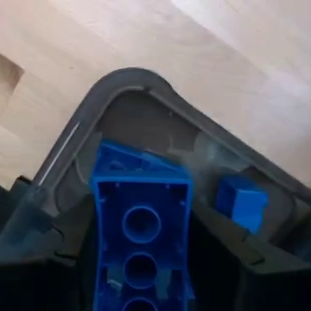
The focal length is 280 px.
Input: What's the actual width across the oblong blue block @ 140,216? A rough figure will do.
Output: 1 cm
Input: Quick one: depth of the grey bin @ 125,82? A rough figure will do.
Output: 20 cm
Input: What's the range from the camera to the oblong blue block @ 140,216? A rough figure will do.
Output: 9 cm
